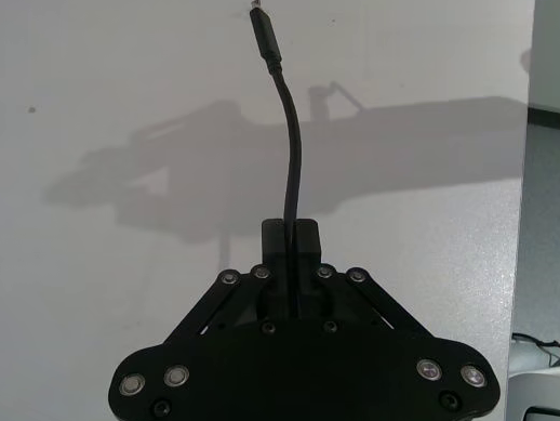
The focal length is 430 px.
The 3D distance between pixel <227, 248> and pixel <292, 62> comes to 14.4 cm.
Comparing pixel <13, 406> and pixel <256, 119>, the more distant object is pixel <256, 119>.
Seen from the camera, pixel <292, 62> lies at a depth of 30.4 cm.
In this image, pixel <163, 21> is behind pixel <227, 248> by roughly 10.5 cm.
